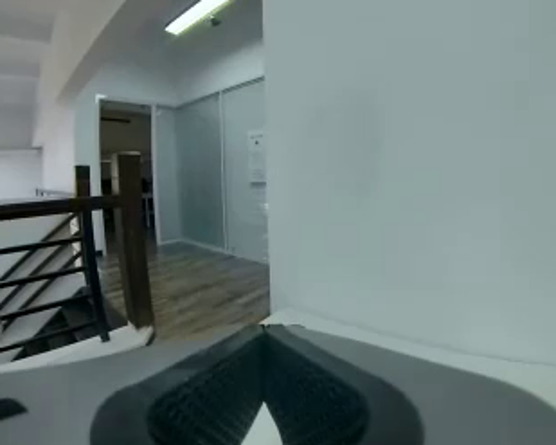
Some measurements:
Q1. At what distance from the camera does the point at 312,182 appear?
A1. 0.68m

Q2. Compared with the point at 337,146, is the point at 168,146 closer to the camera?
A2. no

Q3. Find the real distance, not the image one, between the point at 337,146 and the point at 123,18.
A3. 1.73m

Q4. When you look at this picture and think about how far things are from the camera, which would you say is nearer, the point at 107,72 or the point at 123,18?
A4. the point at 123,18

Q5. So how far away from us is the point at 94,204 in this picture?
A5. 1.41m

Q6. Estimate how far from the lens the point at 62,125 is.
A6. 3.65m

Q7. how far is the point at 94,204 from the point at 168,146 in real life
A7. 3.56m

